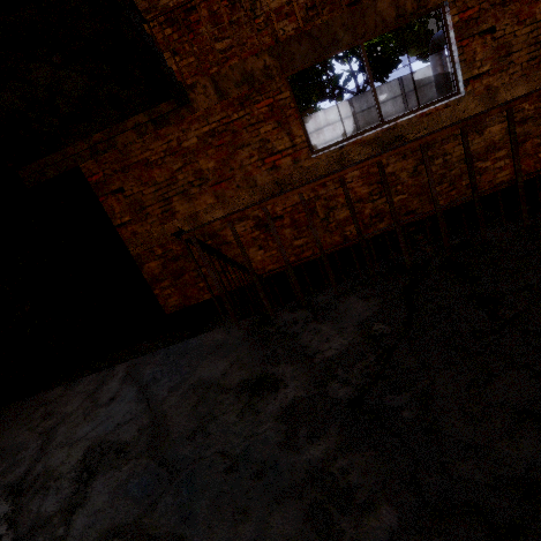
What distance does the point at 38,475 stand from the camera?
217 centimetres

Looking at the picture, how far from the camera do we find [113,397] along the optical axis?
8.39 feet

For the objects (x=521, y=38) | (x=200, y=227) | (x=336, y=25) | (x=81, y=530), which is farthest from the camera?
(x=521, y=38)

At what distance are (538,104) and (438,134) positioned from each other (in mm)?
5499

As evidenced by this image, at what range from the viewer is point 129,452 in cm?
206

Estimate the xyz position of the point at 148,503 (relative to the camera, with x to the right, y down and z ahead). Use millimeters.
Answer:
(-566, 1058, 1747)

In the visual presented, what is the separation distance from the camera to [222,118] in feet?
19.1

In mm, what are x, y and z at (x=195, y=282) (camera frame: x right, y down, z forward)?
(-1468, 202, 7091)

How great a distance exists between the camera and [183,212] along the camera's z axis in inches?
255

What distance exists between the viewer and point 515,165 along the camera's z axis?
2.29 metres

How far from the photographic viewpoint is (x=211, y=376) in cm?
236

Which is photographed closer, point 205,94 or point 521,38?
point 205,94

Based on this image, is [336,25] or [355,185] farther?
[355,185]

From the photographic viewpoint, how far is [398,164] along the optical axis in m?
6.34

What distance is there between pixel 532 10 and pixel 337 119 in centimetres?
1646

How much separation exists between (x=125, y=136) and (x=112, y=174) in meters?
1.96

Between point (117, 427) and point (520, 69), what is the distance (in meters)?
7.29

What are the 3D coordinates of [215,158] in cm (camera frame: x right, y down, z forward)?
(-95, -191, 609)

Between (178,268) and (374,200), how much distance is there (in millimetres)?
3811

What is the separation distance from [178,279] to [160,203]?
1.52 m

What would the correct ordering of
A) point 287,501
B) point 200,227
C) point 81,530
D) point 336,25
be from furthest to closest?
point 336,25, point 200,227, point 81,530, point 287,501

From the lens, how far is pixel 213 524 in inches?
61.2
